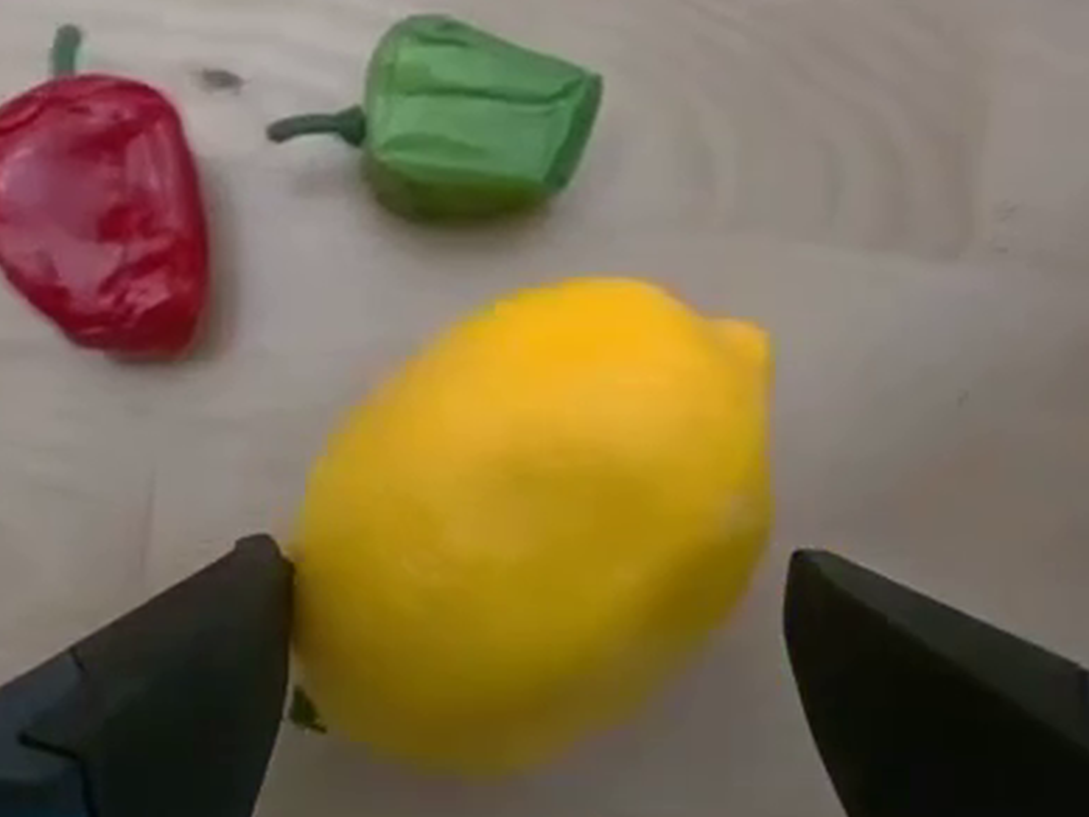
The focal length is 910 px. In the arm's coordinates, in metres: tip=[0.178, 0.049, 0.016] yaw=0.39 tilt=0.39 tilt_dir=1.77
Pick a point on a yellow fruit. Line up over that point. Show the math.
Yellow fruit: pixel (538, 510)
Where the gripper would land: (556, 576)
Gap right in the image ≈ -0.003 m
Gap up in the image ≈ 0.009 m
Image right, in the arm's axes = (cos(yaw), sin(yaw)) = (cos(0.39), sin(0.39)) = (0.925, 0.380)
Image up, in the arm's axes = (-sin(yaw), cos(yaw)) = (-0.380, 0.925)
Move = gap right * image right + gap up * image up = -0.003 * (0.925, 0.380) + 0.009 * (-0.380, 0.925) = (-0.006, 0.007) m
Target = tip + move = (0.178, 0.049) + (-0.006, 0.007) = (0.172, 0.056) m
Length of the move = sqrt((-0.006)^2 + 0.007^2) = 0.009 m
Already lined up (within 0.02 m)? 0.009 < 0.02, so yes
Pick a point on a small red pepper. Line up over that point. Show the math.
Small red pepper: pixel (79, 160)
Where the gripper would land: (556, 576)
Gap right in the image ≈ -0.060 m
Gap up in the image ≈ 0.052 m
Image right, in the arm's axes = (cos(yaw), sin(yaw)) = (cos(0.39), sin(0.39)) = (0.925, 0.380)
Image up, in the arm's axes = (-sin(yaw), cos(yaw)) = (-0.380, 0.925)
Move = gap right * image right + gap up * image up = -0.060 * (0.925, 0.380) + 0.052 * (-0.380, 0.925) = (-0.075, 0.025) m
Target = tip + move = (0.178, 0.049) + (-0.075, 0.025) = (0.103, 0.074) m
Length of the move = sqrt((-0.075)^2 + 0.025^2) = 0.079 m
Already lined up (within 0.02 m)? 0.079 >= 0.02, so no
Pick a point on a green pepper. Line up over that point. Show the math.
Green pepper: pixel (471, 121)
Where the gripper would land: (556, 576)
Gap right in the image ≈ -0.010 m
Gap up in the image ≈ 0.058 m
Image right, in the arm's axes = (cos(yaw), sin(yaw)) = (cos(0.39), sin(0.39)) = (0.925, 0.380)
Image up, in the arm's axes = (-sin(yaw), cos(yaw)) = (-0.380, 0.925)
Move = gap right * image right + gap up * image up = -0.010 * (0.925, 0.380) + 0.058 * (-0.380, 0.925) = (-0.031, 0.050) m
Target = tip + move = (0.178, 0.049) + (-0.031, 0.050) = (0.147, 0.099) m
Length of the move = sqrt((-0.031)^2 + 0.050^2) = 0.059 m
Already lined up (within 0.02 m)? 0.059 >= 0.02, so no
